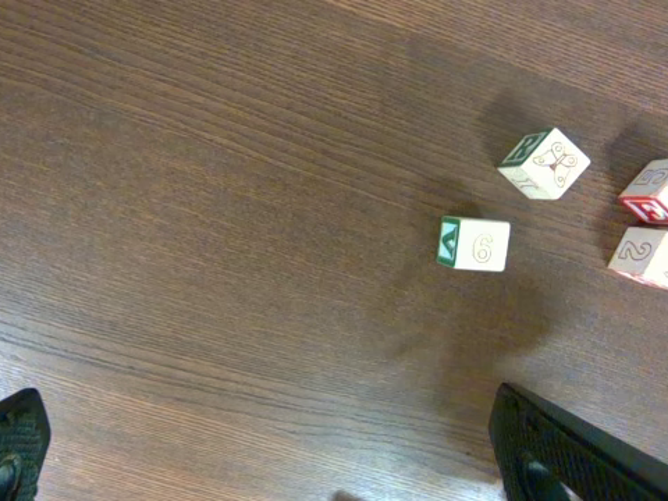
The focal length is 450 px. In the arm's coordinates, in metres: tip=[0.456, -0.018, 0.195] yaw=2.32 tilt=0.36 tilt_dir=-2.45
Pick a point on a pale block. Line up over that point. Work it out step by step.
Pale block: at (656, 258)
Spot straight below the gripper: (263, 273)
Gap right in the picture ≈ 0.239 m
Gap up in the picture ≈ 0.016 m
Picture right, in the arm's axes = (cos(yaw), sin(yaw)) = (cos(2.32), sin(2.32)) = (-0.681, 0.732)
Picture up, in the arm's axes = (-sin(yaw), cos(yaw)) = (-0.732, -0.681)
Move = gap right · picture right + gap up · picture up = 0.239 · (-0.681, 0.732) + 0.016 · (-0.732, -0.681) = (-0.174, 0.164) m
New position = tip + move = (0.456, -0.018) + (-0.174, 0.164) = (0.282, 0.146) m
Length of the move = √((-0.174)² + 0.164²) = 0.239 m
Lined up before moving (within 0.02 m)? 0.239 ≥ 0.02, so no
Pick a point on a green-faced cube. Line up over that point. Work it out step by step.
Green-faced cube: at (544, 164)
Spot straight below the gripper: (263, 273)
Gap right in the picture ≈ 0.163 m
Gap up in the picture ≈ 0.070 m
Picture right, in the arm's axes = (cos(yaw), sin(yaw)) = (cos(2.32), sin(2.32)) = (-0.681, 0.732)
Picture up, in the arm's axes = (-sin(yaw), cos(yaw)) = (-0.732, -0.681)
Move = gap right · picture right + gap up · picture up = 0.163 · (-0.681, 0.732) + 0.070 · (-0.732, -0.681) = (-0.162, 0.072) m
New position = tip + move = (0.456, -0.018) + (-0.162, 0.072) = (0.294, 0.054) m
Length of the move = √((-0.162)² + 0.072²) = 0.177 m
Lined up before moving (within 0.02 m)? 0.177 ≥ 0.02, so no
